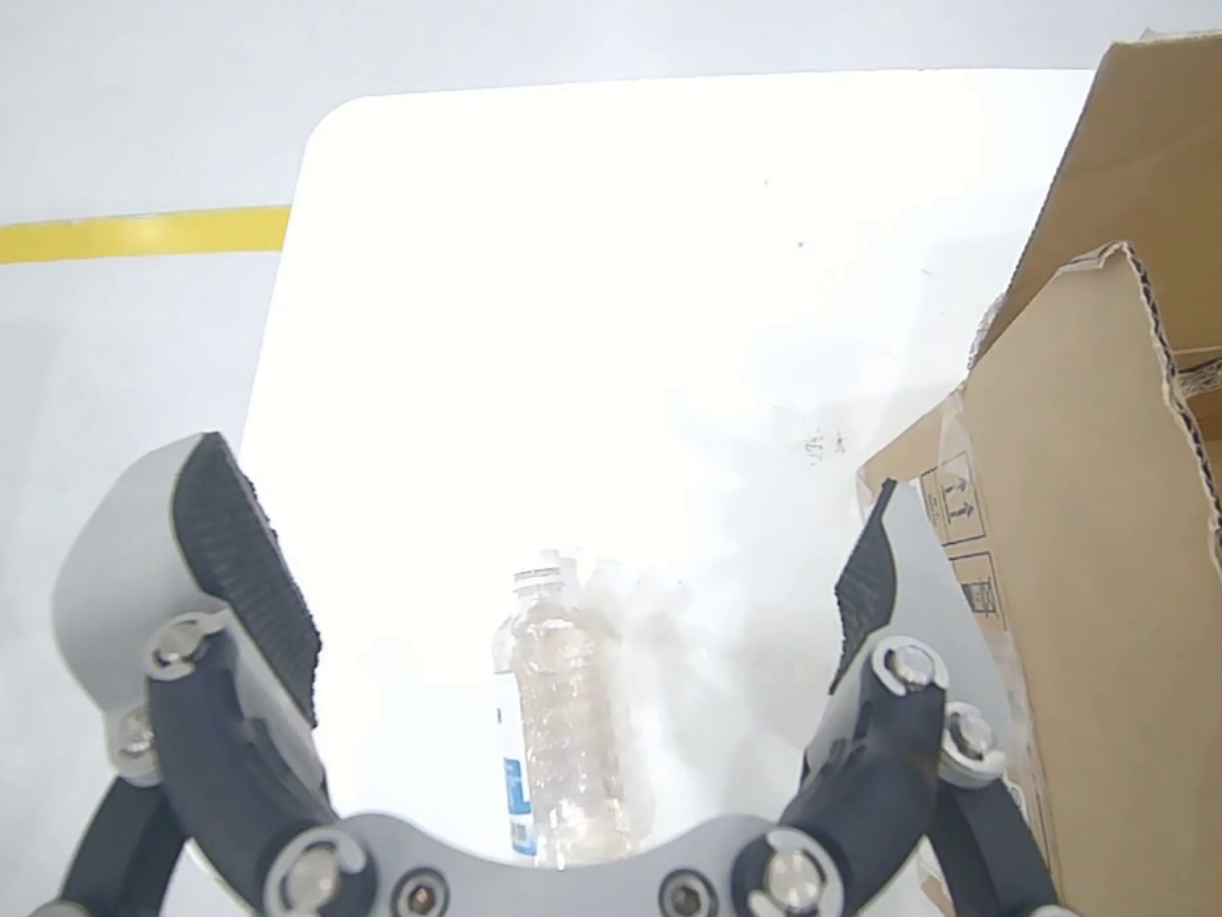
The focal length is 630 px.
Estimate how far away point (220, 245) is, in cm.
126.0
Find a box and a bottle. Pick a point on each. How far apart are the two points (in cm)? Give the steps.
Box: pixel (1200, 365), depth ~ 26.2 cm
Bottle: pixel (574, 776), depth ~ 35.6 cm
Gap in the image plane ~ 35.6 cm
Depth gap = 35.6 - 26.2 = 9.4 cm
Distance = sqrt(gap in the image plane**2 + depth gap**2) = sqrt(35.6**2 + 9.4**2) = 36.8 cm
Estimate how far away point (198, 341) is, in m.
1.218
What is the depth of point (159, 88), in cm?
138.8
